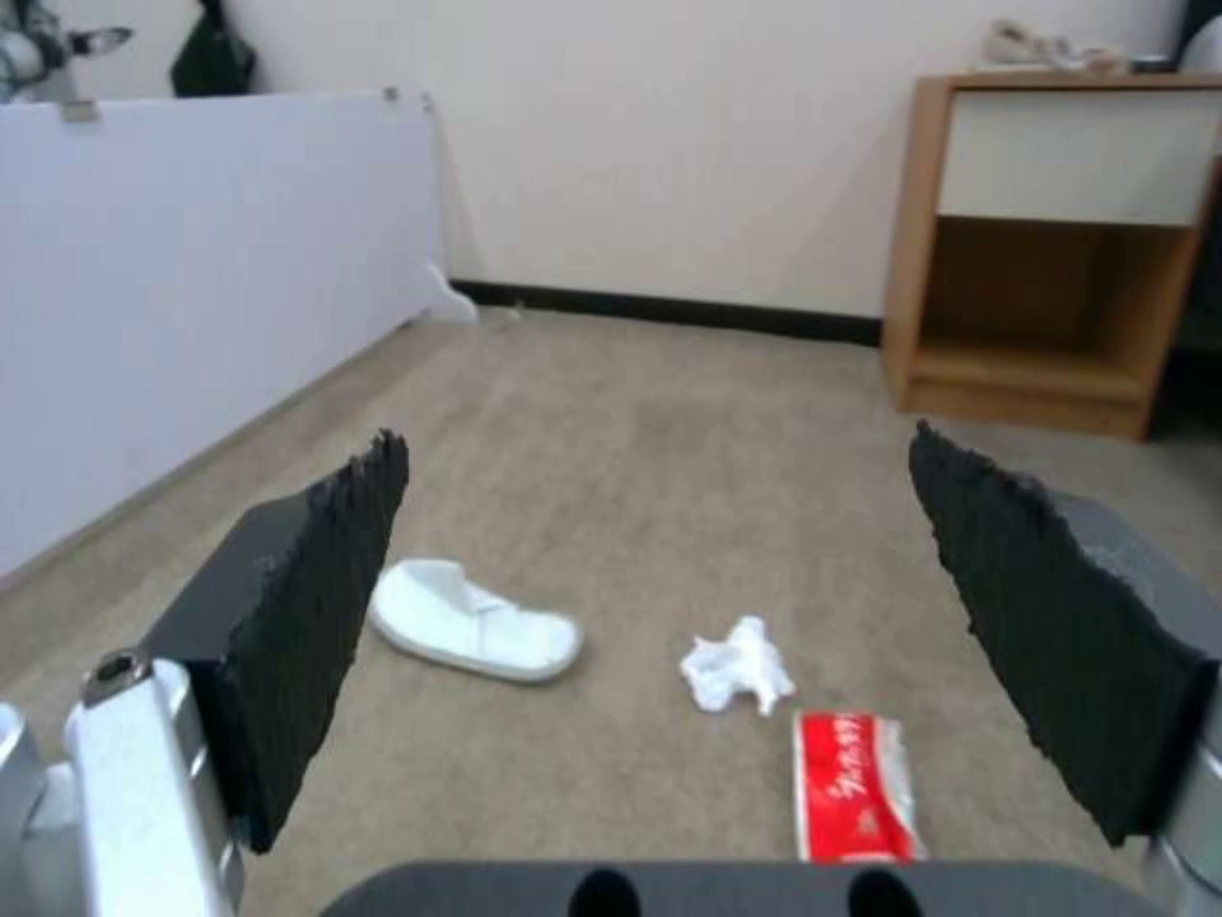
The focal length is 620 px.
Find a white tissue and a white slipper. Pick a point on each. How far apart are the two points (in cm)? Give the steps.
White tissue: at (735, 665), depth ~ 63.1 cm
White slipper: at (475, 624), depth ~ 67.7 cm
Difference across the image ~ 27.5 cm
Depth difference = 67.7 - 63.1 = 4.6 cm
Distance = sqrt(difference across the image**2 + depth difference**2) = sqrt(27.5**2 + 4.6**2) = 27.9 cm
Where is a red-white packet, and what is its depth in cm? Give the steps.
Pixel: (857, 782)
Edge pixels: (793, 787), (910, 783)
Size in the image = sqrt((910 - 793)**2 + (787 - 783)**2) = 117 px
Actual size ~ 9.2 cm
Distance from the camera = focal length * actual size / size in the image = 620 * 9.2 / 117 = 48.8 cm
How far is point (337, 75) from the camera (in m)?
1.575
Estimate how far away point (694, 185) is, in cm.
141.7
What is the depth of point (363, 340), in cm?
134.7
